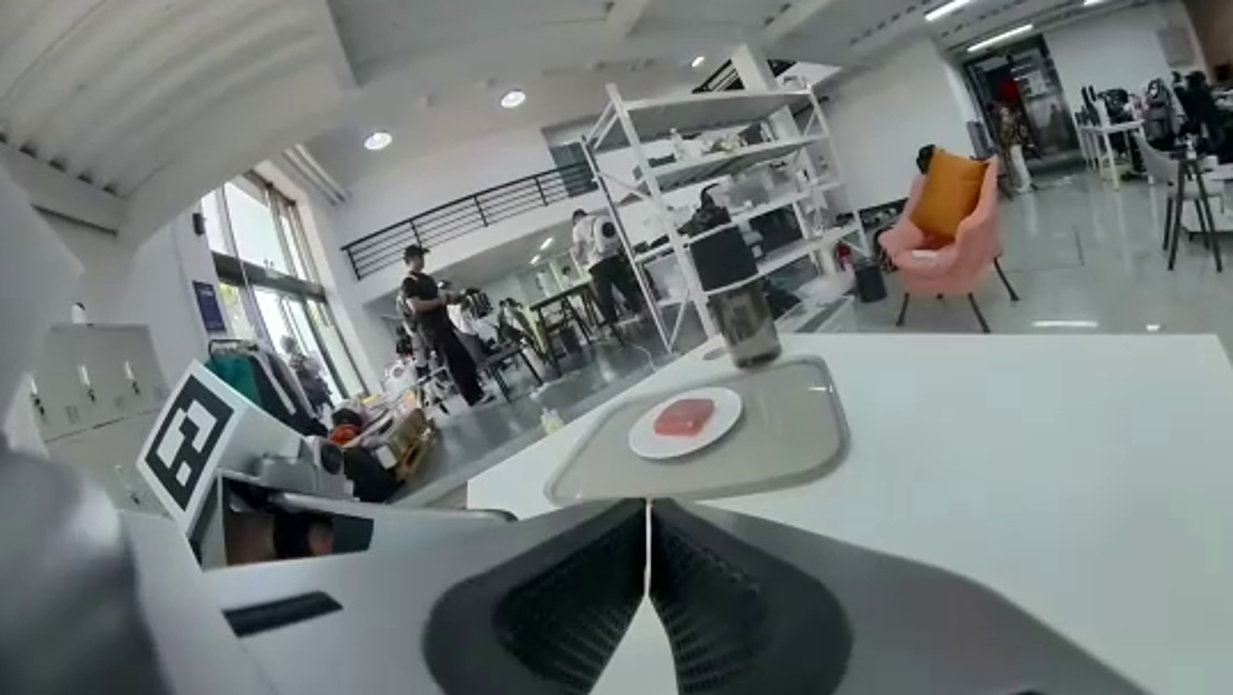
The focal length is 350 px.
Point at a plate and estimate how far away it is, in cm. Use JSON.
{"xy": [647, 443], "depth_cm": 43.0}
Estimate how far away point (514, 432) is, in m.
2.31
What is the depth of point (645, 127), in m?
2.15
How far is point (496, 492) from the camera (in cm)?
47.6
